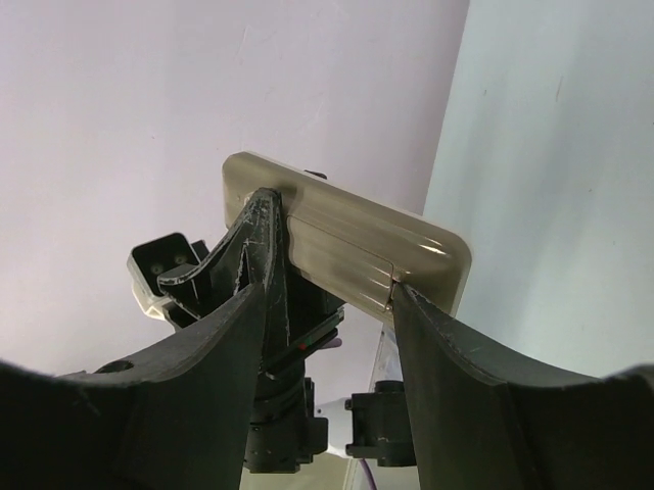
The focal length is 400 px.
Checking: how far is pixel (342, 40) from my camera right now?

roughly 24.7 inches

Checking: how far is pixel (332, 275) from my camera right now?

roughly 6.8 inches

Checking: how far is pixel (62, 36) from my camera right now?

roughly 21.7 inches

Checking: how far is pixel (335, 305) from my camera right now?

roughly 8.8 inches

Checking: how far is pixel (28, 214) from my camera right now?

roughly 23.6 inches

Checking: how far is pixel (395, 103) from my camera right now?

roughly 26.3 inches

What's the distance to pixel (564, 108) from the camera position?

roughly 15.8 inches

